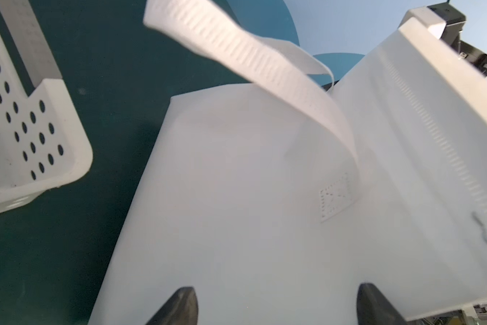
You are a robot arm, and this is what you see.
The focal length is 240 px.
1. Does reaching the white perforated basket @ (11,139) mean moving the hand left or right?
left
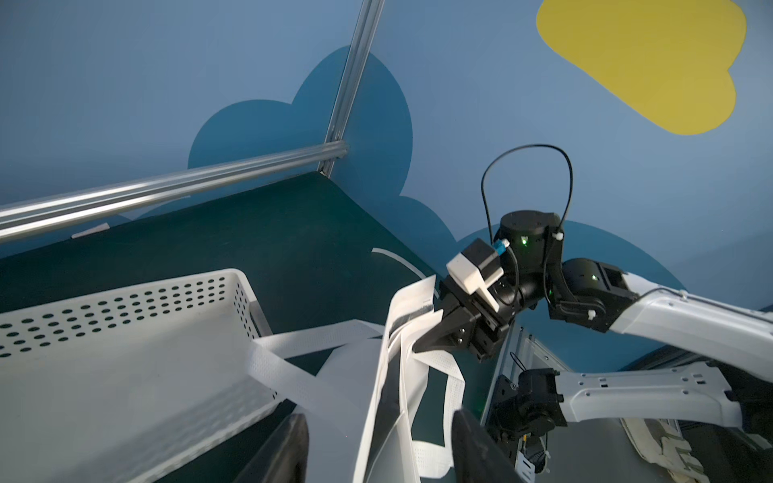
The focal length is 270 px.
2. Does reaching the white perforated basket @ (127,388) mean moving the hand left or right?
left
